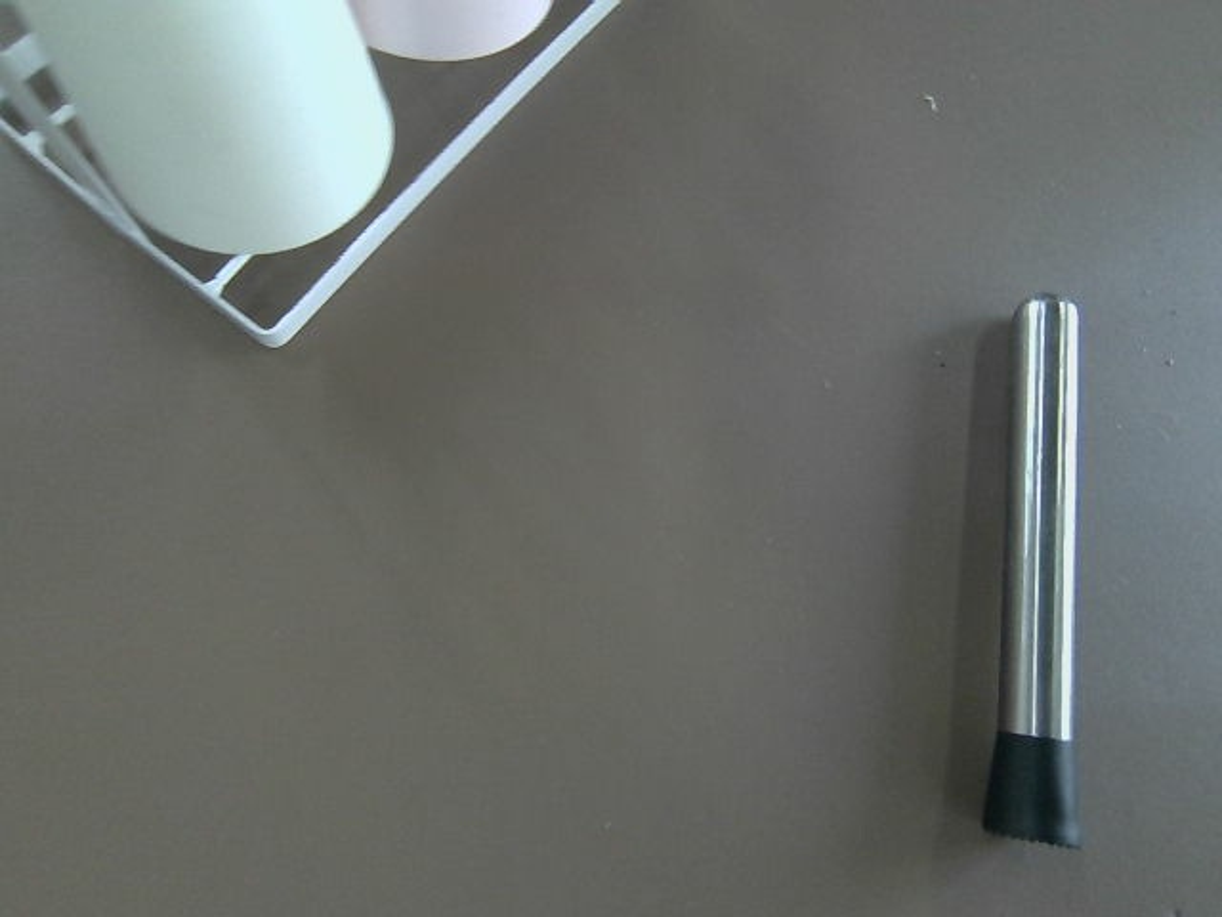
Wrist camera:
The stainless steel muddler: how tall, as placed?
25 mm
